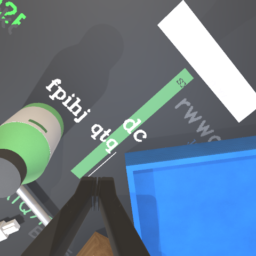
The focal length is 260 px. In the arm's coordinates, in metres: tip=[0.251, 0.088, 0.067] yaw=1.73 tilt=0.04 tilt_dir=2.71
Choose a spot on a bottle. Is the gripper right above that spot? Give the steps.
Bottle: at (18, 150)
Spot straight below the gripper: (103, 124)
Error right in the picture ~ -0.056 m
Error up in the picture ~ 0.011 m (measured in the arm's xy plane; from this camera angle, the point appears below the landing spot)
Picture right, in the arm's axes = (cos(yaw), sin(yaw)) = (cos(1.73), sin(1.73)) = (-0.159, 0.987)
Picture up, in the arm's axes = (-sin(yaw), cos(yaw)) = (-0.987, -0.159)
Move = error right * picture right + error up * picture up = -0.056 * (-0.159, 0.987) + 0.011 * (-0.987, -0.159) = (-0.002, -0.057) m
New position = tip + move = (0.251, 0.088) + (-0.002, -0.057) = (0.249, 0.031) m
Distance to move = sqrt((-0.002)**2 + (-0.057)**2) = 0.057 m
Lined up (within 0.02 m)? 0.057 >= 0.02, so no
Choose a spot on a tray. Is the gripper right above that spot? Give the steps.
Tray: at (241, 196)
Spot straight below the gripper: (103, 124)
Error right in the picture ~ 0.156 m
Error up in the picture ~ -0.082 m
Picture right, in the arm's axes = (cos(yaw), sin(yaw)) = (cos(1.73), sin(1.73)) = (-0.159, 0.987)
Picture up, in the arm's axes = (-sin(yaw), cos(yaw)) = (-0.987, -0.159)
Move = error right * picture right + error up * picture up = 0.156 * (-0.159, 0.987) + (-0.082) * (-0.987, -0.159) = (0.056, 0.167) m
New position = tip + move = (0.251, 0.088) + (0.056, 0.167) = (0.307, 0.255) m
Distance to move = sqrt(0.056**2 + 0.167**2) = 0.176 m
Lined up (within 0.02 m)? 0.176 >= 0.02, so no
